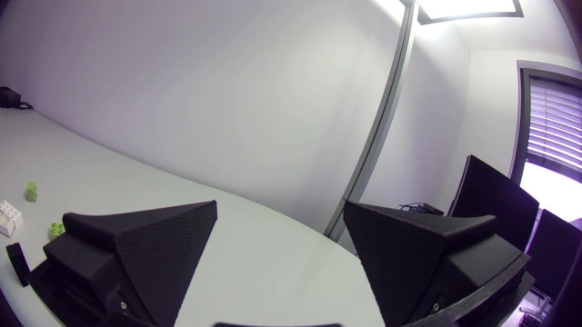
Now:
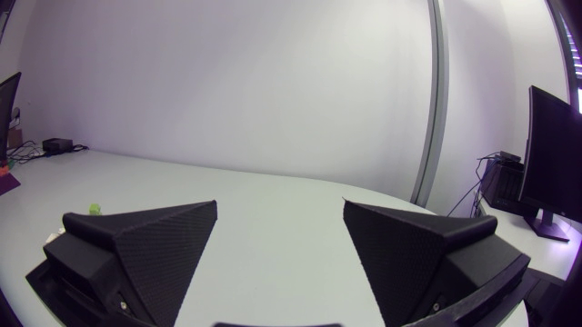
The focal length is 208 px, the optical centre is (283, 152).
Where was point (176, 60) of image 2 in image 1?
[137, 44]
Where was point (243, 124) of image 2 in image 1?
[180, 127]
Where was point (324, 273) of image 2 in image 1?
[233, 290]
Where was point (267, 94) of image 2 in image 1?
[210, 104]
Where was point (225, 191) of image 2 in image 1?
[151, 191]
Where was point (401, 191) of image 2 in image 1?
[316, 223]
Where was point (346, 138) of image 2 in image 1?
[275, 163]
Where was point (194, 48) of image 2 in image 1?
[157, 37]
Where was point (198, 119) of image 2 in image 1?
[140, 111]
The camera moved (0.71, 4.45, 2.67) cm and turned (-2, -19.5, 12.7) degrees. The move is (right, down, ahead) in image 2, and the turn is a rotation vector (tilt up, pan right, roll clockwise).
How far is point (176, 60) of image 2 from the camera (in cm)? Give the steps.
In image 1: (137, 44)
Lens distortion: too large to triangulate
Estimated depth ≈ 68.8 cm
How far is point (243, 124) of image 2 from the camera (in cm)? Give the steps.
In image 1: (180, 127)
Lens distortion: too large to triangulate
Estimated depth ≈ 76.4 cm
